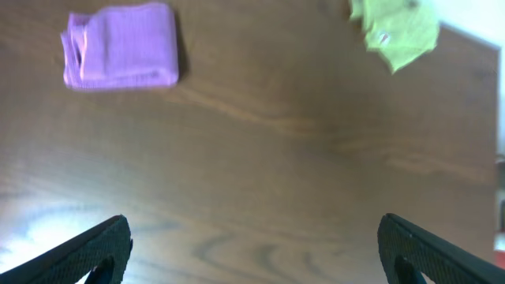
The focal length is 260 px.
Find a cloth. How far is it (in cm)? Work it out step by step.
Position in the image: (120, 40)
Opposite edges: (64, 51), (176, 43)
Size in the image = sqrt((176 - 64)**2 + (51 - 43)**2) = 112 px
Physical size ~ 15.4 cm
Depth = focal length * physical size / size in the image = 260 * 15.4 / 112 = 35.8 cm
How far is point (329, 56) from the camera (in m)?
0.482
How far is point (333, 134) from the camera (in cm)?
45.8
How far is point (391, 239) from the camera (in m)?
0.087
